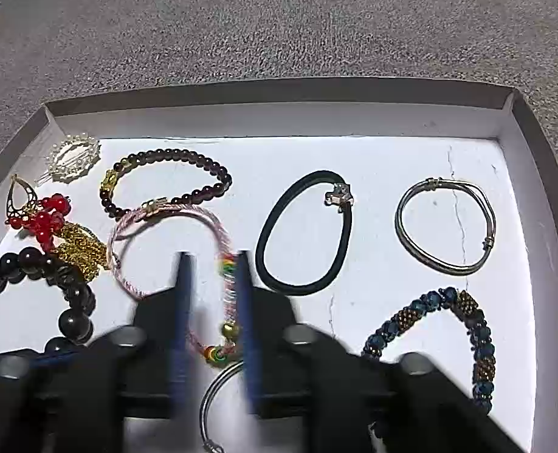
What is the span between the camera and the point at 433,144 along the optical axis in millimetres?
181

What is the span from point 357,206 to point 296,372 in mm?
105

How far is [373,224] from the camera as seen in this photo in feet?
0.54

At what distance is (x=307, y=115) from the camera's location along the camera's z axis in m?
0.19

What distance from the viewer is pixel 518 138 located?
0.509 ft

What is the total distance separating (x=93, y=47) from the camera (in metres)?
0.30

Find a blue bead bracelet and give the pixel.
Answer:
[458,323]

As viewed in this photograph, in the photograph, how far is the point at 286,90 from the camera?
0.18 metres

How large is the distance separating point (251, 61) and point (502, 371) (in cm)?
24.4

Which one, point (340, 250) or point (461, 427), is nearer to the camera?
point (461, 427)

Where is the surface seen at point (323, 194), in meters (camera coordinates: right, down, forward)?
(0.021, -0.015, 0.177)

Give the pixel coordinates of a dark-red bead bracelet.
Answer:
(166, 180)

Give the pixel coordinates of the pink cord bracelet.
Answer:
(178, 220)

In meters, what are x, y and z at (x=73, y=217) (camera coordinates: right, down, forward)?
(-0.116, -0.003, 0.191)

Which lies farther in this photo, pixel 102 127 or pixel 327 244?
pixel 102 127

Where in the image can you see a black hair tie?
[306,238]

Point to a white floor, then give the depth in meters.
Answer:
(499,166), 0.168 meters

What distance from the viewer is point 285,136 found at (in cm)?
20.0

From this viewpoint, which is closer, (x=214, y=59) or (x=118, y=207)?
(x=118, y=207)

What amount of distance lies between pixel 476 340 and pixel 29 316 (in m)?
0.20

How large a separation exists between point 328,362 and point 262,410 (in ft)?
0.06

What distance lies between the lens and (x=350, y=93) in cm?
17.5
